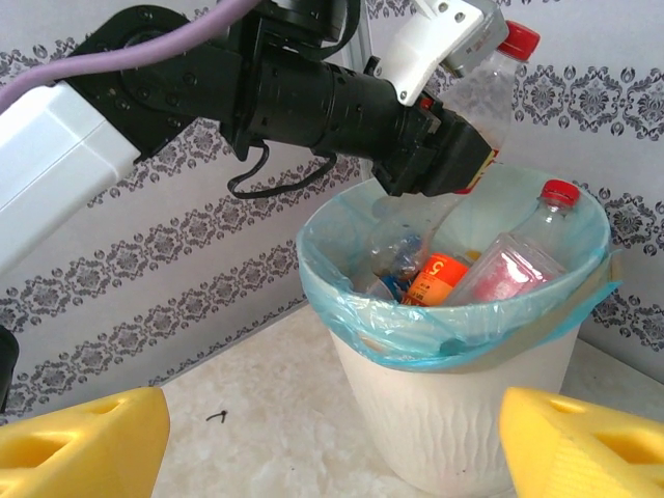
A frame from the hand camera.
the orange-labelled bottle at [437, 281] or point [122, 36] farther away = orange-labelled bottle at [437, 281]
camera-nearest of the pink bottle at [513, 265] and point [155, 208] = pink bottle at [513, 265]
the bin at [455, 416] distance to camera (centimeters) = 35
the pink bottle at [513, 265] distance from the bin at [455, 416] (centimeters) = 14
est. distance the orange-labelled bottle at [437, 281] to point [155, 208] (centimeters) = 46
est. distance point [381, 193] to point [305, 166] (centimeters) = 32
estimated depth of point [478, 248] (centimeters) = 49
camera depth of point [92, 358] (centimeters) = 66
